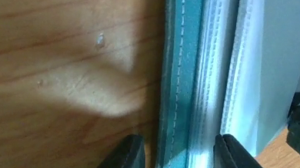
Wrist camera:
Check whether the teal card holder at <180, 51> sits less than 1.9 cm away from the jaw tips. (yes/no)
No
